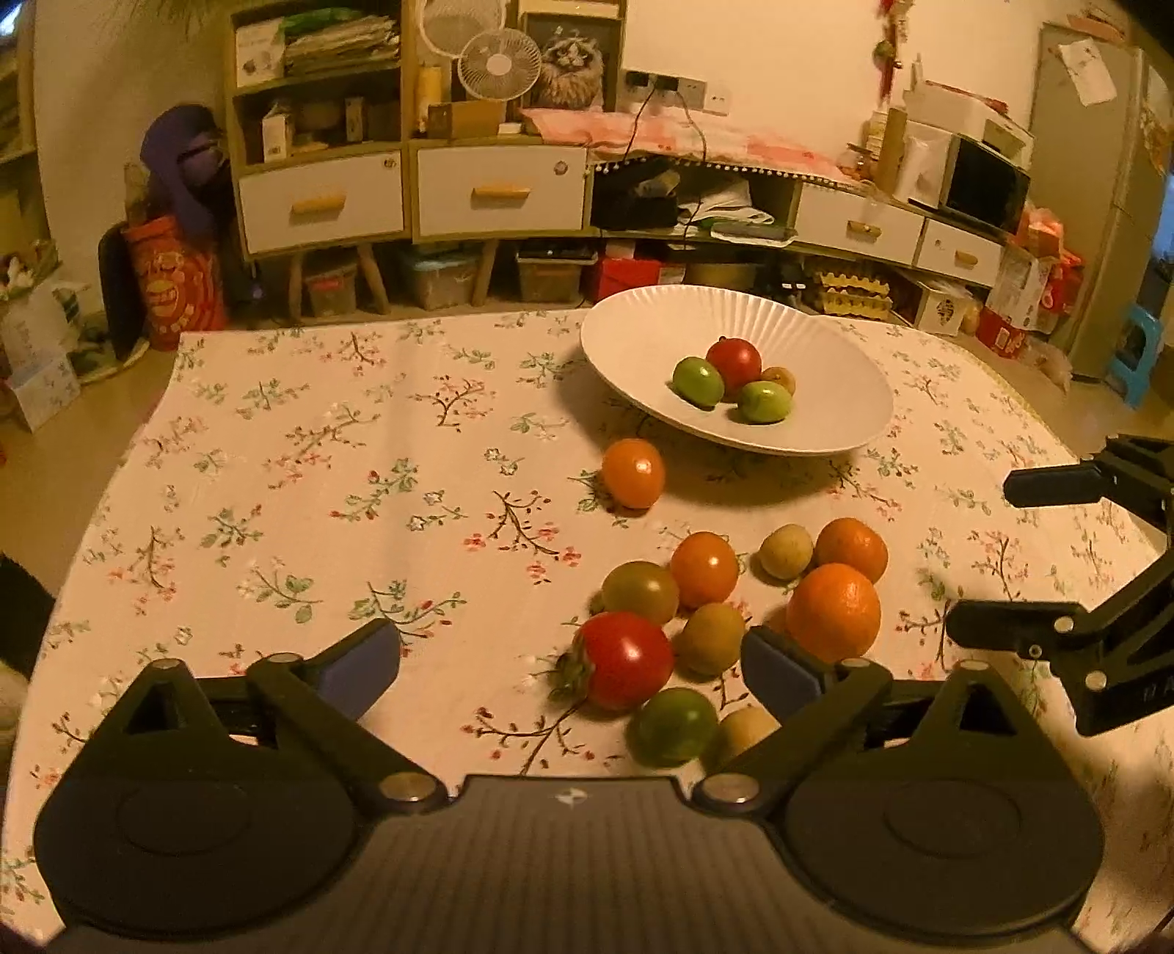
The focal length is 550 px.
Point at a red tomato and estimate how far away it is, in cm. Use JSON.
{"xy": [617, 664], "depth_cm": 18.4}
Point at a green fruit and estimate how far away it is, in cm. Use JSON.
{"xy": [698, 382], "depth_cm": 32.9}
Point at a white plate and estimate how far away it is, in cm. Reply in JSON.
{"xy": [637, 332], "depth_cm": 36.9}
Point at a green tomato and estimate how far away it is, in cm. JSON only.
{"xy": [764, 402], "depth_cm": 31.9}
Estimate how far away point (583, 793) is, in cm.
6.0
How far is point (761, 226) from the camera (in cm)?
115.1
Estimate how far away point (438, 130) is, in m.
0.925
